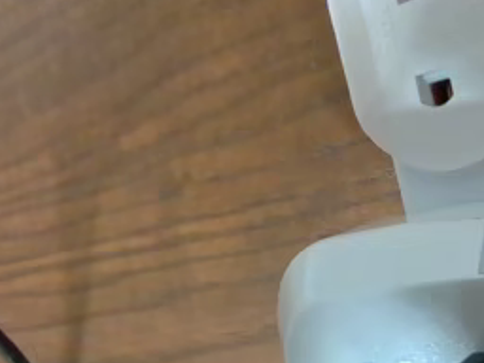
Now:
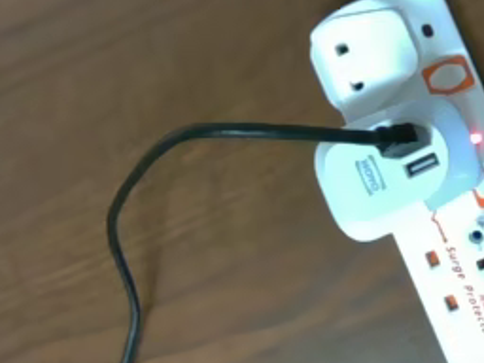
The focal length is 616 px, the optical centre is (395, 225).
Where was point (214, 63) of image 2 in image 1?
out of view
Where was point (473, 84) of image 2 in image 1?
out of view
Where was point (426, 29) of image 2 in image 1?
out of view
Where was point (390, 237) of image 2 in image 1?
out of view
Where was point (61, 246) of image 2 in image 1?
out of view
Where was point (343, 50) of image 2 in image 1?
out of view
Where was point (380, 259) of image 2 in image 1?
out of view
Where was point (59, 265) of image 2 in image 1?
out of view
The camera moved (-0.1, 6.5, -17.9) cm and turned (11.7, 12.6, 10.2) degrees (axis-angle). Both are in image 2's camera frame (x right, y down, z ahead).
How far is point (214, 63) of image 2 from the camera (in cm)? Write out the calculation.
In image 1: out of view, so can't triangulate
Depth ~ 33.1 cm
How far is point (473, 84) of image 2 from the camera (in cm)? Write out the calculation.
In image 1: out of view, so can't triangulate
Depth ~ 28.4 cm
